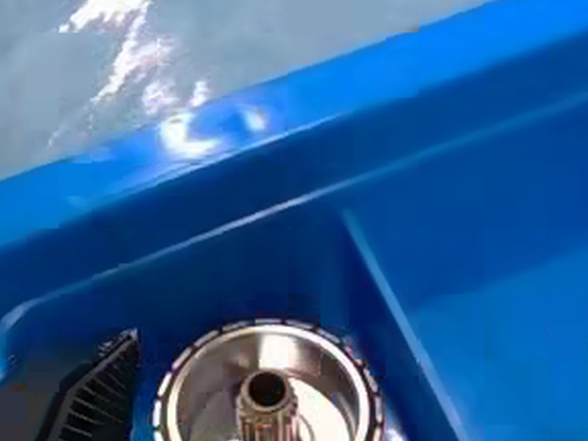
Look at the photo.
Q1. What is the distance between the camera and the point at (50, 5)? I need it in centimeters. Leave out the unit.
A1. 25.4

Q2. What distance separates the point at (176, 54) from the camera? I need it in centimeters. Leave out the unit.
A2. 23.1

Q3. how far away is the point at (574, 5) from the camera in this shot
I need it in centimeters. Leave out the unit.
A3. 13.0

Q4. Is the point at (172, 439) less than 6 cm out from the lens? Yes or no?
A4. No.

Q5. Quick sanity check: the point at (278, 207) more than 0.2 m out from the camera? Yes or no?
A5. No.

